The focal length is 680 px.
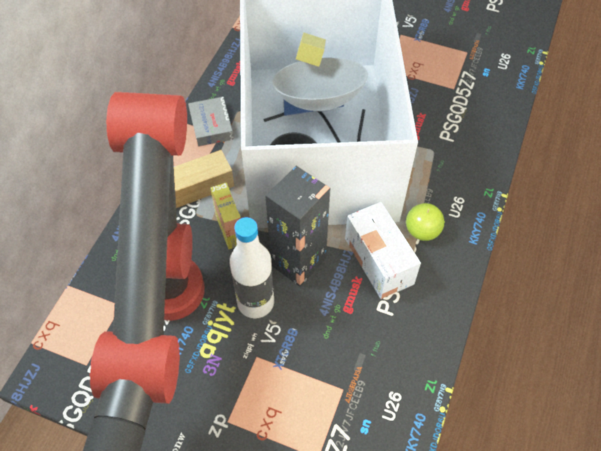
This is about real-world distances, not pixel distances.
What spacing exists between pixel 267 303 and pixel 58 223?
2.435 ft

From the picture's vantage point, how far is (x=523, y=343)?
1739 millimetres

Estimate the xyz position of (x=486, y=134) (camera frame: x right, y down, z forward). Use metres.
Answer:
(0.354, -0.174, 1.303)

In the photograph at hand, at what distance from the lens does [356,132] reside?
4.266 ft

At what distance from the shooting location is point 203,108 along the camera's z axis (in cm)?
130.1

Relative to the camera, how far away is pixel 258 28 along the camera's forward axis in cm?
129.5

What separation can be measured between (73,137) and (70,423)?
29.24 inches

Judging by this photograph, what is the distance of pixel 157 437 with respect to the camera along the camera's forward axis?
1003 millimetres

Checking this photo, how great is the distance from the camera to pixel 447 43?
4.696ft

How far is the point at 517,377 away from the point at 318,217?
3.068ft

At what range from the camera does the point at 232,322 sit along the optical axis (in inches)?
43.28

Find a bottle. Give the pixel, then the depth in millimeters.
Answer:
(252, 271), 978 millimeters

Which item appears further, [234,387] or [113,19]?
[113,19]

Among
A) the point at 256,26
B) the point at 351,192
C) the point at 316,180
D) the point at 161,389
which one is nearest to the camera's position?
the point at 161,389

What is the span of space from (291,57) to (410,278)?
531 mm

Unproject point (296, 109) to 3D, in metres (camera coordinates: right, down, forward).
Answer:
(-0.008, -0.216, 1.271)

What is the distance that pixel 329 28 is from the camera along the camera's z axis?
4.283 feet

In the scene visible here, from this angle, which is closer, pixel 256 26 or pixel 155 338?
pixel 155 338

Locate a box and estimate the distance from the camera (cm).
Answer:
[225,213], 110.4 cm
